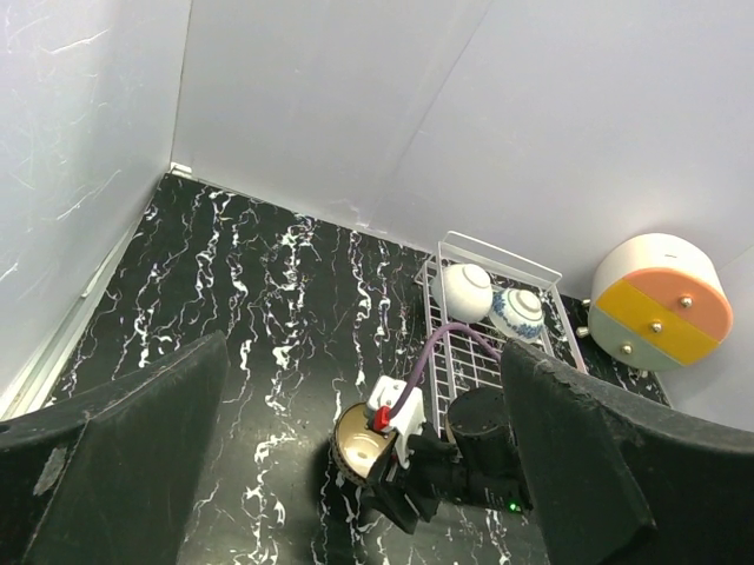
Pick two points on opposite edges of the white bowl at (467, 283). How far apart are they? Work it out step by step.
Actual size: about 10.4 cm
Opposite edges: (431, 293), (491, 293)
Size in pixels = 491 - 431 = 60 px
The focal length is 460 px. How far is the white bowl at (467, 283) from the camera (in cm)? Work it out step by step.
Depth = focal length * actual size / size in pixels = 460 * 10.4 / 60 = 79.7 cm
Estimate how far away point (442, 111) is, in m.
0.81
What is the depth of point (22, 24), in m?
0.36
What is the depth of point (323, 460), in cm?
59.7
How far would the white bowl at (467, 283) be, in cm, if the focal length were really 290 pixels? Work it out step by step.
Depth = focal length * actual size / size in pixels = 290 * 10.4 / 60 = 50.3 cm
